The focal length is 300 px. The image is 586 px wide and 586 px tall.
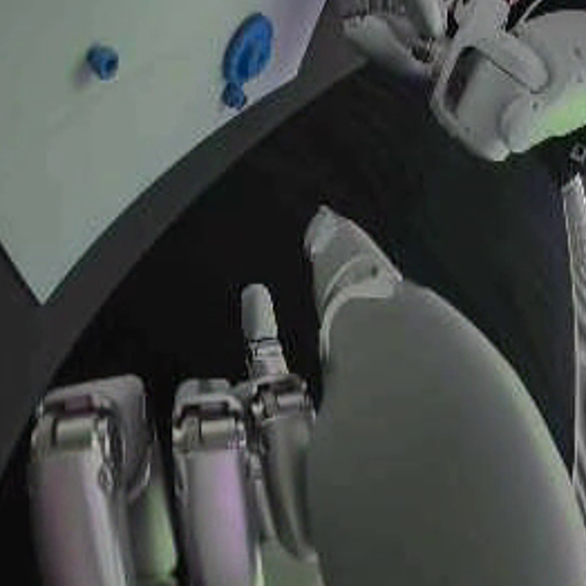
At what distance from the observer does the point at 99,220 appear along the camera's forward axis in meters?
0.233

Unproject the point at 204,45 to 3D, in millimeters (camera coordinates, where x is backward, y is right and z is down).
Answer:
(-222, -78, -165)

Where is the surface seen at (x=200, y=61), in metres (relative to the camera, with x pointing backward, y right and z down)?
(-0.230, -0.083, -0.158)

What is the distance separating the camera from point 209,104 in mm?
284

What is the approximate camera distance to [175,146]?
0.280 metres

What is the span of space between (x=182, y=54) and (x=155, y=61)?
2.8 cm

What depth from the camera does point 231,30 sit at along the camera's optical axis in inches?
9.24

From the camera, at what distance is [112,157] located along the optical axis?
209 millimetres

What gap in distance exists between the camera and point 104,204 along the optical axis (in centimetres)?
22.9

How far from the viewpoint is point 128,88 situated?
182mm

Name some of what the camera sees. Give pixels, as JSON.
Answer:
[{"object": "board", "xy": [41, 108]}]

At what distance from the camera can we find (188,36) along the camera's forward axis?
0.200 metres
